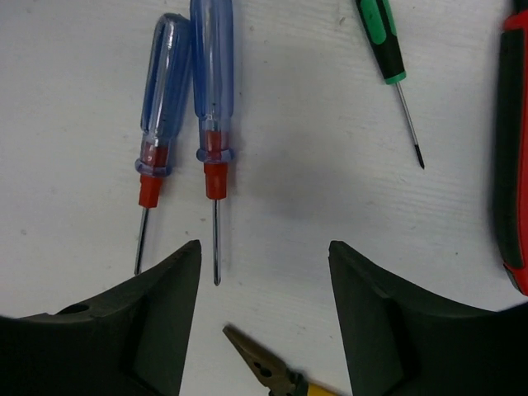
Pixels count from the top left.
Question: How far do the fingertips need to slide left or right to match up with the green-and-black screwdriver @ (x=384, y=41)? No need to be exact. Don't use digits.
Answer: Right by five centimetres.

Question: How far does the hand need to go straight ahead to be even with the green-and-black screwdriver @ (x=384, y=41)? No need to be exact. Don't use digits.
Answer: Seven centimetres.

